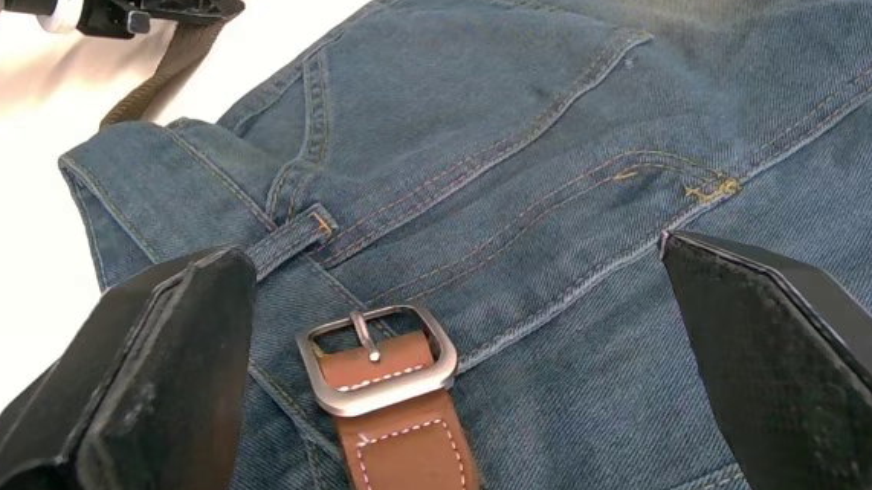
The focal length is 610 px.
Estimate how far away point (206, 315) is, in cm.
7.7
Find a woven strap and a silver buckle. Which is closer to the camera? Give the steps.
Woven strap: pixel (191, 45), depth ~ 37.9 cm
Silver buckle: pixel (377, 396), depth ~ 16.5 cm
Comparison: 16.5 < 37.9
Closer to the camera: silver buckle
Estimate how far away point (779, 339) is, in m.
0.071
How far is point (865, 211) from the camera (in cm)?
20.5
